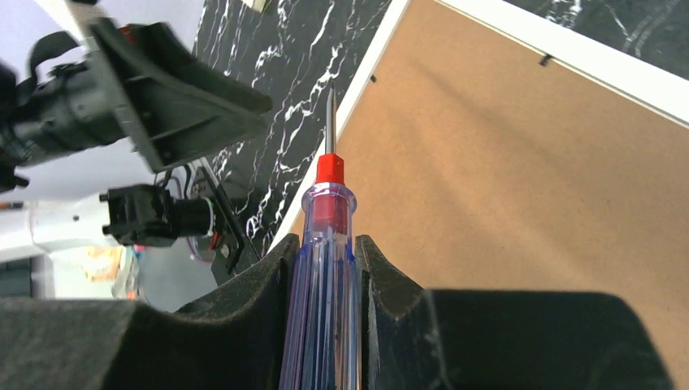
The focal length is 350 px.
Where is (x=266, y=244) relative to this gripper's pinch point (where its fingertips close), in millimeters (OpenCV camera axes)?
(-94, 42, 311)

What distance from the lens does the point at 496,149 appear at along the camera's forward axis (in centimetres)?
23.2

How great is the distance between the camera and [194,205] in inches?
21.38

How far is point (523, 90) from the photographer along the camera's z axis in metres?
0.22

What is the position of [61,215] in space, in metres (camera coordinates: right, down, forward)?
(-0.358, 0.021, 0.439)

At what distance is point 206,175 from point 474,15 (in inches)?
19.43

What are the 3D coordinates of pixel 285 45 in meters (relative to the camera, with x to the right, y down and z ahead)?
(-0.073, -0.188, 0.428)

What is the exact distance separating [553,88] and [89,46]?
0.28 metres

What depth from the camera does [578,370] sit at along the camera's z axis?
1.17 inches

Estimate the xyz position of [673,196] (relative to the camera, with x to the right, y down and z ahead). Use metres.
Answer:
(0.159, -0.001, 0.169)

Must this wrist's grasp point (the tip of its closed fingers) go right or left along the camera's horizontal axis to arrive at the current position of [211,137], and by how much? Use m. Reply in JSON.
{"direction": "left", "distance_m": 0.091}

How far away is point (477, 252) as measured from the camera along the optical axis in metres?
0.24

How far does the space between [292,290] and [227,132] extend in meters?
0.18

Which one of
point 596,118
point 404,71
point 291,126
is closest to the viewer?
point 596,118

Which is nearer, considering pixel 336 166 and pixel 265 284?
pixel 265 284

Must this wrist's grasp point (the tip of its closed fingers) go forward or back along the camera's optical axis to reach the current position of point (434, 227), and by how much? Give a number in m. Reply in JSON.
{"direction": "forward", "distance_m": 0.118}

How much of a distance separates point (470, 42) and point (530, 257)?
151 mm

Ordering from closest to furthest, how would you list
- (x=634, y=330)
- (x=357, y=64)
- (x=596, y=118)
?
(x=634, y=330) → (x=596, y=118) → (x=357, y=64)

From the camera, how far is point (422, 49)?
0.27m

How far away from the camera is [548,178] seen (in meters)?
0.21

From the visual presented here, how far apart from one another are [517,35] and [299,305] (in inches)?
8.44

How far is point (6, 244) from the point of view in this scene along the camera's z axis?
41.3cm

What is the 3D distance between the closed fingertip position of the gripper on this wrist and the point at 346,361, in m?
0.06

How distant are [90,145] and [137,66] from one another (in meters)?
0.10

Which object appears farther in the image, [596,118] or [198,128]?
[198,128]

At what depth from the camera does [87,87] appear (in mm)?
255

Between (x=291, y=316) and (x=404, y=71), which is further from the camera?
(x=404, y=71)
